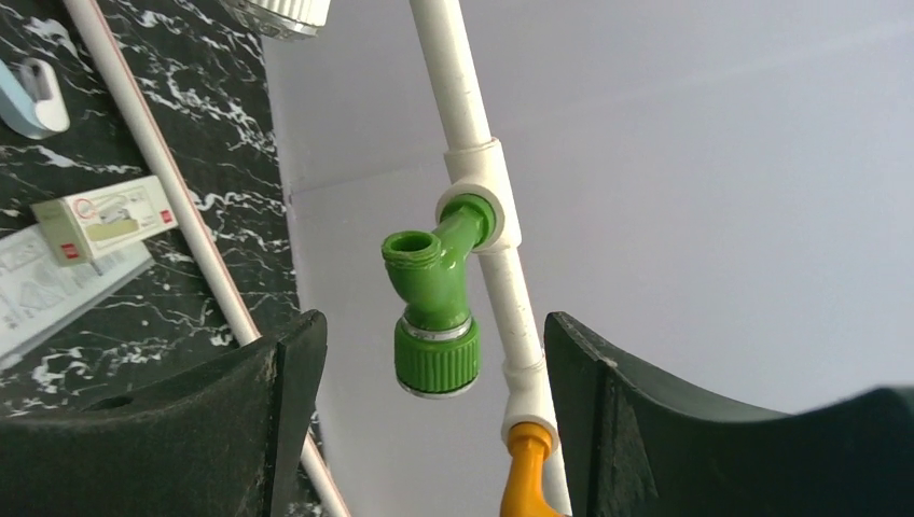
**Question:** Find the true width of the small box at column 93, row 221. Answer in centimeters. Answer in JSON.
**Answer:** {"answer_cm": 5.3}

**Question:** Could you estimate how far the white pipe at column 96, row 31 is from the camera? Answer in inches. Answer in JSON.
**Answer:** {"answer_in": 17.7}

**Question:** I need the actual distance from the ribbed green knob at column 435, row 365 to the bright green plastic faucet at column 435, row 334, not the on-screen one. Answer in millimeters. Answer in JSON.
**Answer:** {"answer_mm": 13}

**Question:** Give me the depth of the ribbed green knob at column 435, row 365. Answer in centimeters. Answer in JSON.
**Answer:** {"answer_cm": 19.1}

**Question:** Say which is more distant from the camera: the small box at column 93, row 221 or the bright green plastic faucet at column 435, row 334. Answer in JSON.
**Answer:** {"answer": "small box"}

